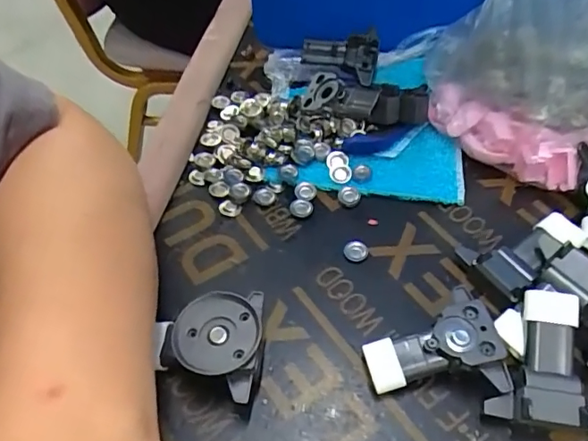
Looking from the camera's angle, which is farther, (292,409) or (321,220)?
(321,220)

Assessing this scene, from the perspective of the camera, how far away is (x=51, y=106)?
27.6 cm

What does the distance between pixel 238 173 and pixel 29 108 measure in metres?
0.128

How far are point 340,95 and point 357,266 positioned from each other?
0.122 m

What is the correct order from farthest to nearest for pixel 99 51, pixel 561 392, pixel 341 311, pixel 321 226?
pixel 99 51 > pixel 321 226 > pixel 341 311 > pixel 561 392

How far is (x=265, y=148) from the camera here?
353 millimetres

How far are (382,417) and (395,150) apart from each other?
0.595 ft

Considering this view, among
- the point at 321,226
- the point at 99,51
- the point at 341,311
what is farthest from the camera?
the point at 99,51

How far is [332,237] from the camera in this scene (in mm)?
318

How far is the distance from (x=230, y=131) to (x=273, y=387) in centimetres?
19.0

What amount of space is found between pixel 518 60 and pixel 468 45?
1.34 inches

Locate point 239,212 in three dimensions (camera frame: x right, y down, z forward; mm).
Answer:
(-35, -5, 333)

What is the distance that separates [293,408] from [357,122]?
19.8 cm

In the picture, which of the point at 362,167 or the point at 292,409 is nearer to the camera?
the point at 292,409

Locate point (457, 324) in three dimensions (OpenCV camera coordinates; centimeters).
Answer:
(8.2, 5.2, 25.3)

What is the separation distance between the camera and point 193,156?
360 millimetres

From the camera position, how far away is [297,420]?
0.249 m

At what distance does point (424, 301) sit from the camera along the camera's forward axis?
28.7cm

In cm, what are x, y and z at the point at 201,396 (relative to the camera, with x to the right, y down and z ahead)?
(-4.6, 8.9, 25.9)

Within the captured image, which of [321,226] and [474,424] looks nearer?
[474,424]

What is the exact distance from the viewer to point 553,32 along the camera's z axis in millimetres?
309

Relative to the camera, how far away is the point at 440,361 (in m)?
0.248

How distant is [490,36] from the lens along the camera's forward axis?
0.320 m
